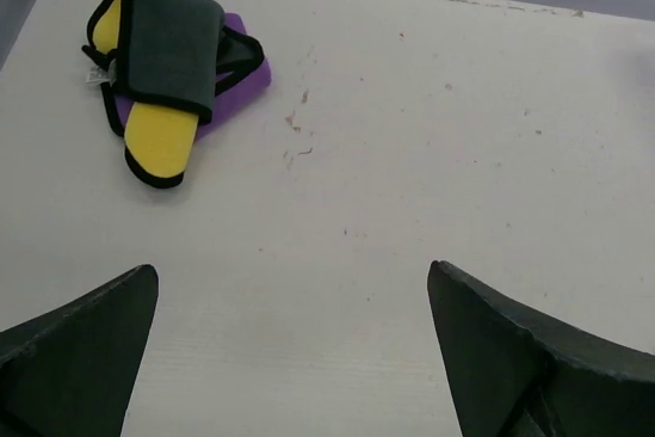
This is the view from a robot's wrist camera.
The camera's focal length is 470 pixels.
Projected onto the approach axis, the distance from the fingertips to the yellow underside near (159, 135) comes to 9 inches.
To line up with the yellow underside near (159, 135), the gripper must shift left.
